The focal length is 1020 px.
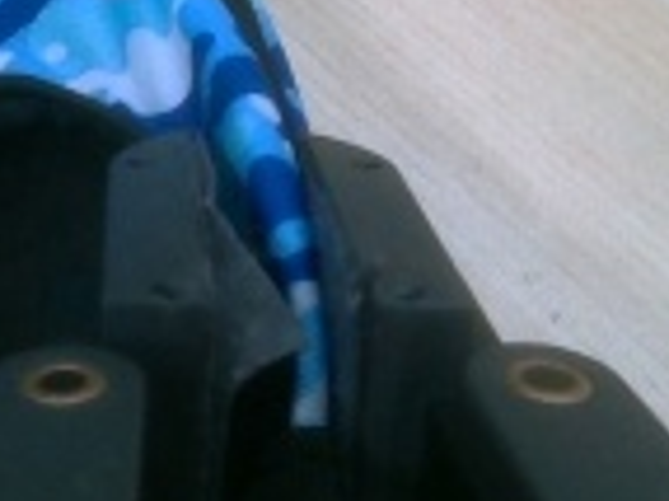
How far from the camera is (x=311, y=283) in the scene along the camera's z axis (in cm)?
8.5

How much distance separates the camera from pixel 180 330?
0.230 feet

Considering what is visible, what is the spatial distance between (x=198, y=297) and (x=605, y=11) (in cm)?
11.3

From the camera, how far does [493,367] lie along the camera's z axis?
2.86 inches

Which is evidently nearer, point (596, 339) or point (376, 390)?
point (376, 390)

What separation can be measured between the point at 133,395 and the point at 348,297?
0.064 feet

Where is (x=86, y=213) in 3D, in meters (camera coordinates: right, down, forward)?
(-0.023, -0.003, 0.093)

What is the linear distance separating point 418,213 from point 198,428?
27 mm

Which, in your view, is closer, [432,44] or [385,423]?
[385,423]

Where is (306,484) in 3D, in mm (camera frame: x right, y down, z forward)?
(-3, 18, 81)

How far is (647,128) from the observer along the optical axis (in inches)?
6.15

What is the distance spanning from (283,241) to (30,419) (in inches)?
1.20

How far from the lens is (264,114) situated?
9.0 cm

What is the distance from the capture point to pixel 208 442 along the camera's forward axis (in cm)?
7.2

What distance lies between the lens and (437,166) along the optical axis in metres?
0.16

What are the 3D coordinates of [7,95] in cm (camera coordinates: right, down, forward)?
(-3.0, -1.4, 9.1)

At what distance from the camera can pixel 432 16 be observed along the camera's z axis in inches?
6.51

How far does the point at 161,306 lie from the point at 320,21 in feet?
0.35

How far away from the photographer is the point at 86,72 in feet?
0.31

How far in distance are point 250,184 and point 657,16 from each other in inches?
3.83

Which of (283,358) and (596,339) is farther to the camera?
(596,339)

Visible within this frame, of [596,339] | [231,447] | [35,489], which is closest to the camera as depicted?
[35,489]

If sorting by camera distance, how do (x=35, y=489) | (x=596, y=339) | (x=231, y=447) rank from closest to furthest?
(x=35, y=489)
(x=231, y=447)
(x=596, y=339)
